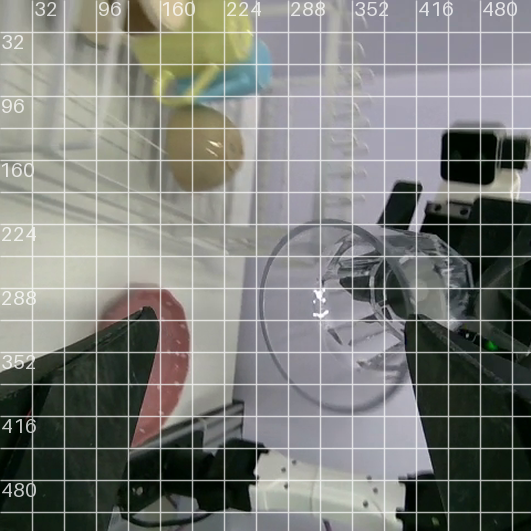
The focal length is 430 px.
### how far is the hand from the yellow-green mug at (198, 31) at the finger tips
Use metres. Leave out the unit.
0.392

